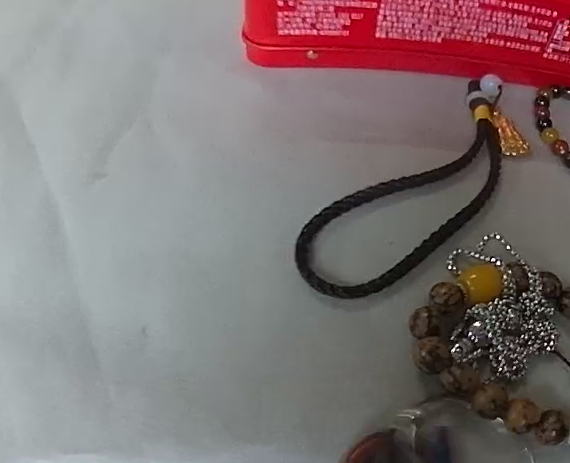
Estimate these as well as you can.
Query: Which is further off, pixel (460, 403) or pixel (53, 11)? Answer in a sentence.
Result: Between pixel (460, 403) and pixel (53, 11), the one lying at greater depth is pixel (53, 11).
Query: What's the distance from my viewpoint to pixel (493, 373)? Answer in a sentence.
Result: Along the camera's viewing axis, pixel (493, 373) is 5.5 inches out.
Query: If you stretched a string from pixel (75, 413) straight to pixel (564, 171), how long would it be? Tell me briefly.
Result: Straight-line distance, pixel (75, 413) to pixel (564, 171): 8.5 inches.
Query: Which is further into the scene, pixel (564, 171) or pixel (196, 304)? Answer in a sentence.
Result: Looking at pixel (564, 171) and pixel (196, 304), the one further back is pixel (564, 171).
